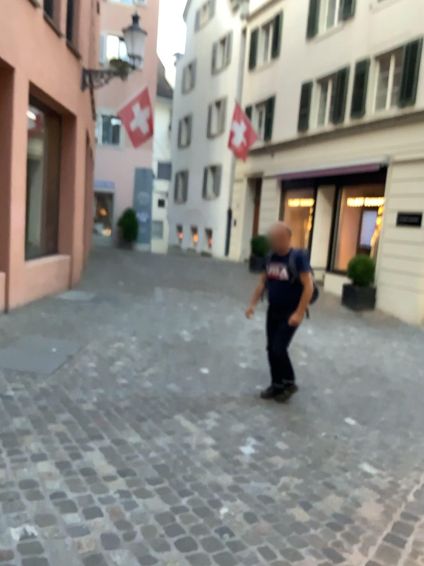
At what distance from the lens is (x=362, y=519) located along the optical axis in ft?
8.46

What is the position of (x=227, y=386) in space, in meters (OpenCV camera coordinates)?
(0.15, 1.01, 4.39)

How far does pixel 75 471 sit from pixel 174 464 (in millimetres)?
585

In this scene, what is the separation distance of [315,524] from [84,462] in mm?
1297

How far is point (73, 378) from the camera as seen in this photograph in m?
4.06

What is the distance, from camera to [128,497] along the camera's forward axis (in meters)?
2.41

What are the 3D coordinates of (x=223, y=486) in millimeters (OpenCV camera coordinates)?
(67, 1177, 2689)

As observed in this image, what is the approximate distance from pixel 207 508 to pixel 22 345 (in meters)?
2.85

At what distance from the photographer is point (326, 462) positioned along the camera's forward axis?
328cm

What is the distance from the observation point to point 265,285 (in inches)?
171

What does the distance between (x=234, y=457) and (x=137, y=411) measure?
0.89 meters

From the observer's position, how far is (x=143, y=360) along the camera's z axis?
15.9 ft

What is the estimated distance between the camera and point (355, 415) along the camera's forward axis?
4.48 meters

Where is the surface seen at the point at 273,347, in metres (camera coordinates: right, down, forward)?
(0.57, 0.64, 4.34)

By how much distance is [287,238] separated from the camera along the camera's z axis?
4285 mm

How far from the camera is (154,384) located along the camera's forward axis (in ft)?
13.9

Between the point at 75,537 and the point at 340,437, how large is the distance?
2400mm
